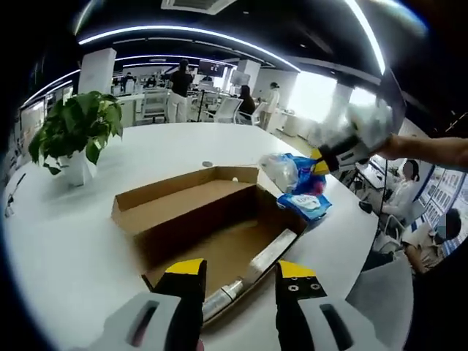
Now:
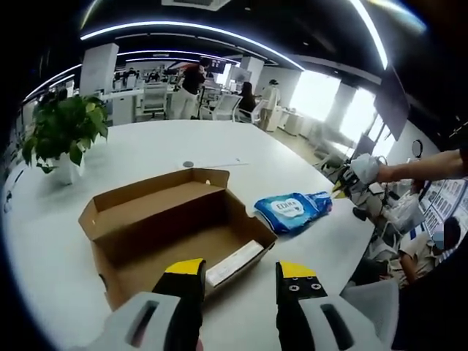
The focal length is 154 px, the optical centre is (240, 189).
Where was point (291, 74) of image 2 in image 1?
[288, 76]
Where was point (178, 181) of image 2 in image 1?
[202, 180]
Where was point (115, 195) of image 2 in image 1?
[139, 194]
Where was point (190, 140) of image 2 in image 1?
[202, 141]
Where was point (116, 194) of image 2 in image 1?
[140, 192]
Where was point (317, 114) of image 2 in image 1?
[315, 115]
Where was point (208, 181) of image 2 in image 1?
[235, 178]
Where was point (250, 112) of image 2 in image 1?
[250, 115]
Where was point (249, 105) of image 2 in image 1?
[249, 108]
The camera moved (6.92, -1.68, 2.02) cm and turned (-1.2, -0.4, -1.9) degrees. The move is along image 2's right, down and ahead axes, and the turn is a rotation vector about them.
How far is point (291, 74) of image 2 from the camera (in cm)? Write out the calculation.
Same point in image 1: (288, 76)
Lens distortion: too large to triangulate
Estimated depth ≈ 391.7 cm
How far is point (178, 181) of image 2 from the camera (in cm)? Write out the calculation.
Same point in image 1: (202, 180)
Lens distortion: too large to triangulate
Estimated depth ≈ 39.6 cm
